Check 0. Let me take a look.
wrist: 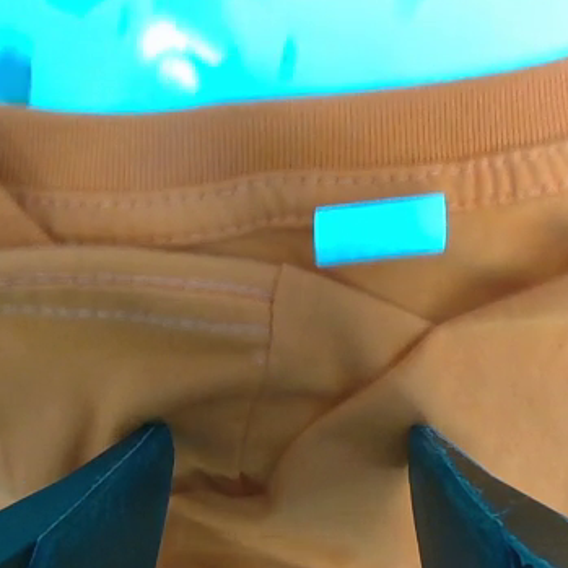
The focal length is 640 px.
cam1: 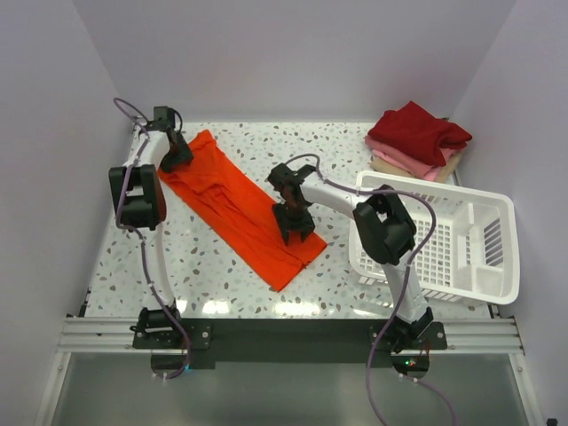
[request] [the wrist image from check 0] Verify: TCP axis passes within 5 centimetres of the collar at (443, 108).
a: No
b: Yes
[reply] a
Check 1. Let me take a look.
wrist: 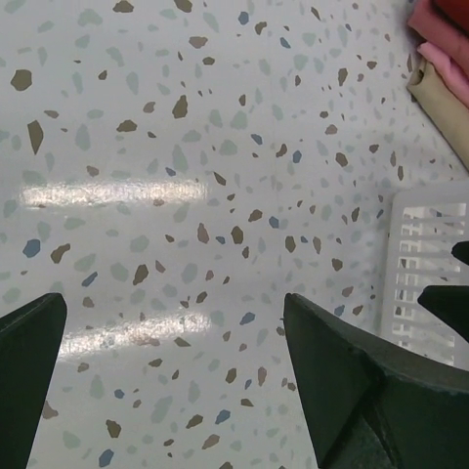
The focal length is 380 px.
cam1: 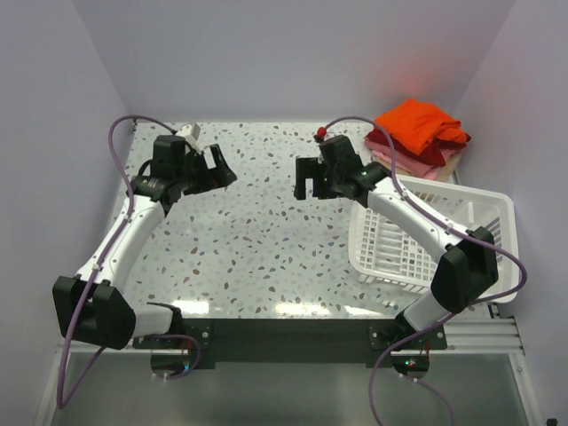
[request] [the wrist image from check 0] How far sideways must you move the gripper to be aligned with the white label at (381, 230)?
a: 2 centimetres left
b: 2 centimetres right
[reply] b
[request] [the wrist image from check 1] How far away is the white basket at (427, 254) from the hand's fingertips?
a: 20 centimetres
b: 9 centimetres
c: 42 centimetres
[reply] c
